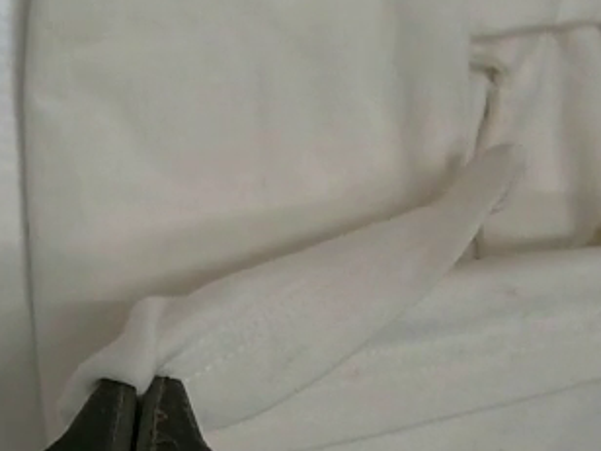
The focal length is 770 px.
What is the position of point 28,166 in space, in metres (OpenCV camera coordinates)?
(-0.066, -0.015, 0.181)

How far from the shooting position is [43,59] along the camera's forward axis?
0.18 metres

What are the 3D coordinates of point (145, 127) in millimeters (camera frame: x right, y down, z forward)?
(-40, -25, 198)

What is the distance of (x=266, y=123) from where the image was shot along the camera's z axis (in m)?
0.22

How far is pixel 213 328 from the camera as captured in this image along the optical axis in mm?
173

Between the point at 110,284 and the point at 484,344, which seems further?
the point at 484,344

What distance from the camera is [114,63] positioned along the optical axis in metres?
0.19

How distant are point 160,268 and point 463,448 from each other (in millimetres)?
146

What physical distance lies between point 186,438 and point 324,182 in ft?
0.45

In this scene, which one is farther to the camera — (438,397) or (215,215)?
(438,397)

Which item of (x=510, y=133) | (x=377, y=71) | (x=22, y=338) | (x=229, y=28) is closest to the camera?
(x=22, y=338)

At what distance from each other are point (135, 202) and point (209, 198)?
0.89 inches

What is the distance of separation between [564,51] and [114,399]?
22.1 centimetres

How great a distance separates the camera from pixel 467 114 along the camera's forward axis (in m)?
0.26

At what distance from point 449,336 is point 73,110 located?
0.13 m

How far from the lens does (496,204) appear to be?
268 millimetres

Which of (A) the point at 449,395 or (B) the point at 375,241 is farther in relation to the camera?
(A) the point at 449,395

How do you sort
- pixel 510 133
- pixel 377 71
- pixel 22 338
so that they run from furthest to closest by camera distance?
pixel 510 133 → pixel 377 71 → pixel 22 338

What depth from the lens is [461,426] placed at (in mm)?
285

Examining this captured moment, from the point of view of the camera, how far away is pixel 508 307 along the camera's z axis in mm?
252

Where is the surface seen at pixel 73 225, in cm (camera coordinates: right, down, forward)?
(-5.7, 0.0, 18.9)

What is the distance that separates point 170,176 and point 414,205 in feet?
0.28

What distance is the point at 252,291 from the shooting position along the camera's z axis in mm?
183
